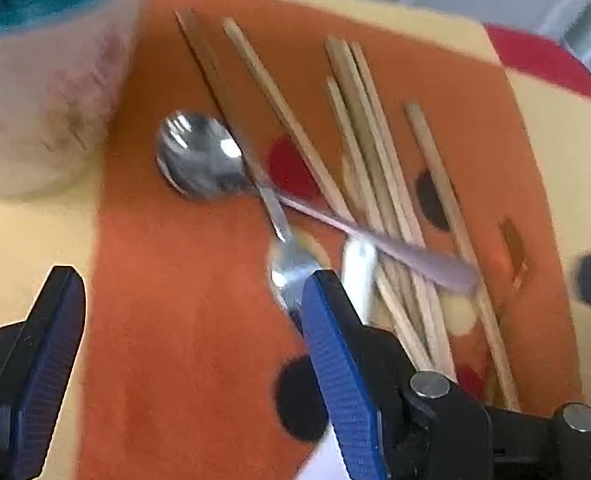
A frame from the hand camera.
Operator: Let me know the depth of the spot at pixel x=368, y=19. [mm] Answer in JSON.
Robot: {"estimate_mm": 325}
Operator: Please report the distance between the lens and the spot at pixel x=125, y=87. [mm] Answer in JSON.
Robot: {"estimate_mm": 243}
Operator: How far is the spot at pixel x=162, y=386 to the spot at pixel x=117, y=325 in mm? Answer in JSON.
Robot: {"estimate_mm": 30}
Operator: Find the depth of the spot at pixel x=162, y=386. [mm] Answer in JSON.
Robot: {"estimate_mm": 195}
